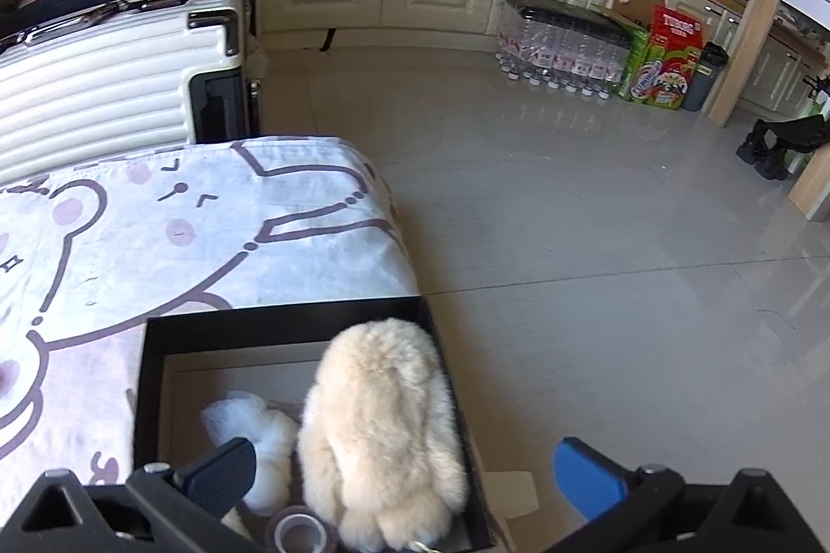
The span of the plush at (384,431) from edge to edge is 100 millimetres.
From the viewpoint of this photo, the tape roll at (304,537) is 258 millimetres away.
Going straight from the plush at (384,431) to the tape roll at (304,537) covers 85 millimetres.
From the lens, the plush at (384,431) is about 257 millimetres away.
